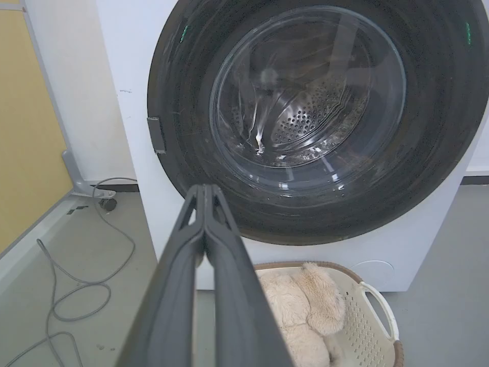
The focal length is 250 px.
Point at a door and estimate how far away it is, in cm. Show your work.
Location: (436, 127)
Opposite edges: (148, 122), (480, 122)
Apparent span = 480 - 148 = 332 px
True span ≈ 48.5 cm
Depth = focal length × true span / apparent span = 250 × 48.5 / 332 = 36.5 cm
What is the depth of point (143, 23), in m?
0.358
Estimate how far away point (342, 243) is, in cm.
52.9
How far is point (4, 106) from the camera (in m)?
0.778
